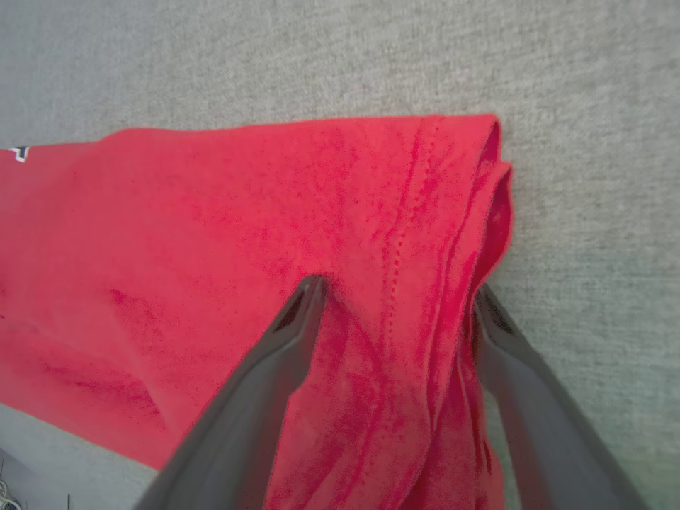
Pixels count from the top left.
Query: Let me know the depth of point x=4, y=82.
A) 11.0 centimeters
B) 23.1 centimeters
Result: B
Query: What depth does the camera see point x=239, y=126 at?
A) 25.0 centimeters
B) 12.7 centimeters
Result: B
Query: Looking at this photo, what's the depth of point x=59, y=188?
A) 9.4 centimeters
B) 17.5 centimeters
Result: B
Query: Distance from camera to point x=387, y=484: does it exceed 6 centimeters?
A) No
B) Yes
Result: B
